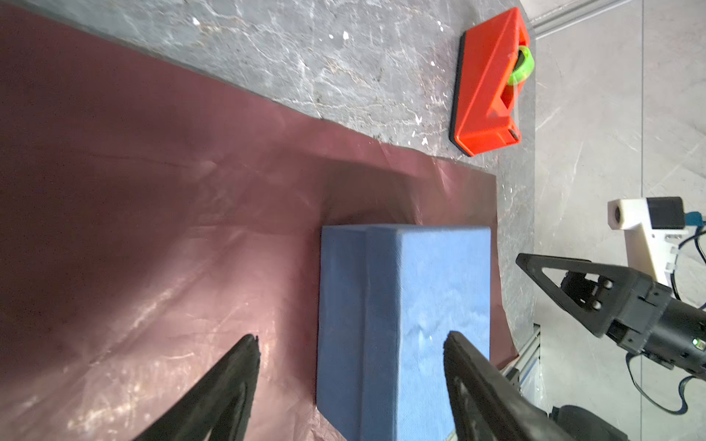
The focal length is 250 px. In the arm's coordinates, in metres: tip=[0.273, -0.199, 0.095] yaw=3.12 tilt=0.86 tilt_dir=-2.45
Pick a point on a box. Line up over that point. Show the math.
Box: at (405, 323)
Where the gripper would land: (262, 301)
Gap right in the image ≈ 0.048 m
Gap up in the image ≈ -0.005 m
Image right, in the arm's axes = (cos(yaw), sin(yaw)) = (cos(3.12), sin(3.12)) = (-1.000, 0.022)
Image up, in the arm's axes = (-sin(yaw), cos(yaw)) = (-0.022, -1.000)
Move = gap right × image right + gap up × image up = 0.048 × (-1.000, 0.022) + (-0.005) × (-0.022, -1.000) = (-0.048, 0.006) m
Target = tip + move = (0.273, -0.199) + (-0.048, 0.006) = (0.225, -0.193) m
Length of the move = √((-0.048)² + 0.006²) = 0.048 m
Lined up already (within 0.02 m)? 0.048 ≥ 0.02, so no
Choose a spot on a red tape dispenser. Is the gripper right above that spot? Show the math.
Red tape dispenser: at (489, 88)
Where the gripper would land: (262, 301)
Gap right in the image ≈ 0.251 m
Gap up in the image ≈ 0.197 m
Image right, in the arm's axes = (cos(yaw), sin(yaw)) = (cos(3.12), sin(3.12)) = (-1.000, 0.022)
Image up, in the arm's axes = (-sin(yaw), cos(yaw)) = (-0.022, -1.000)
Move = gap right × image right + gap up × image up = 0.251 × (-1.000, 0.022) + 0.197 × (-0.022, -1.000) = (-0.255, -0.191) m
Target = tip + move = (0.273, -0.199) + (-0.255, -0.191) = (0.018, -0.390) m
Length of the move = √((-0.255)² + (-0.191)²) = 0.319 m
Lined up (within 0.02 m)? 0.319 ≥ 0.02, so no
